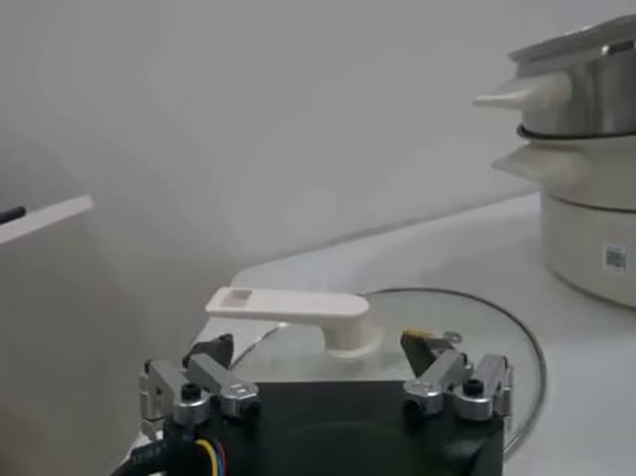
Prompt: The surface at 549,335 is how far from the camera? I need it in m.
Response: approximately 0.356 meters

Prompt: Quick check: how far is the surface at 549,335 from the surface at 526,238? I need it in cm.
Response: approximately 21.4 centimeters

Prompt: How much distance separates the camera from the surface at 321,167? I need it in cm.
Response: approximately 72.0 centimeters

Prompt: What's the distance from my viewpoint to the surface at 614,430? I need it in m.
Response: approximately 0.259 meters

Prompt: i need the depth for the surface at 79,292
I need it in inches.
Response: approximately 32.1 inches

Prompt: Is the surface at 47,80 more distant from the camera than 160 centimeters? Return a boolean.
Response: false

